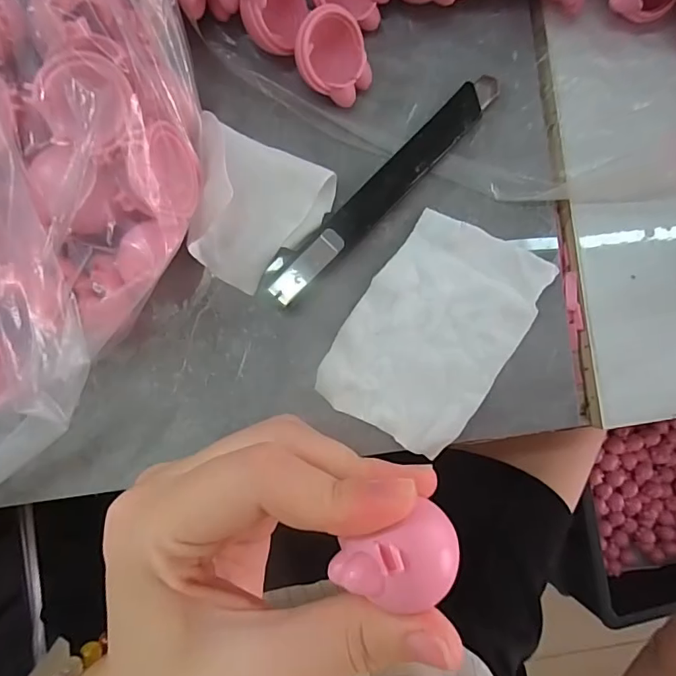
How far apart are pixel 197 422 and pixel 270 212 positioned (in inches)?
3.45

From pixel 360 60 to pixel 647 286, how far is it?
159 millimetres

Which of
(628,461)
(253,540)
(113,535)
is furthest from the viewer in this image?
(628,461)

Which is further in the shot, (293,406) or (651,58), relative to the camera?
(651,58)

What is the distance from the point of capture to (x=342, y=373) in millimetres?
195

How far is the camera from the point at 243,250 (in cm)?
19.0

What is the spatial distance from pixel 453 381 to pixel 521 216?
3.10 inches

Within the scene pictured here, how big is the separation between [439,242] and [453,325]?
3.5 centimetres

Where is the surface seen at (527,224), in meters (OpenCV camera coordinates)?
(0.083, -0.050, 0.210)

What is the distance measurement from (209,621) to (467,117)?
204mm

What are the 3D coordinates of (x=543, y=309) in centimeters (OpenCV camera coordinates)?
(8.9, -1.2, 20.8)

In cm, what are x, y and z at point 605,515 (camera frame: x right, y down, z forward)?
(49.0, 32.4, 87.6)

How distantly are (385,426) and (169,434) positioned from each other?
0.282 ft

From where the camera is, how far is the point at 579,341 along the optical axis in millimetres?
215

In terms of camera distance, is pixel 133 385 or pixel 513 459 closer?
pixel 133 385

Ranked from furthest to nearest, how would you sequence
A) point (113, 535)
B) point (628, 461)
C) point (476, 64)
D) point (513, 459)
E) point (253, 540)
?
1. point (628, 461)
2. point (513, 459)
3. point (476, 64)
4. point (253, 540)
5. point (113, 535)

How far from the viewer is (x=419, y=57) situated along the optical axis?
207mm

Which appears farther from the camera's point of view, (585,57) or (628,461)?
(628,461)

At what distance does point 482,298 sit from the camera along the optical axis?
204 mm

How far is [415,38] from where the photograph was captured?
0.207 meters

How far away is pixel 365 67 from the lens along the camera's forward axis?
0.192m

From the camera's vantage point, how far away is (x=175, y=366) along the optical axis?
7.40 inches

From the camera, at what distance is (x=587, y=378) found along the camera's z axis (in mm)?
215
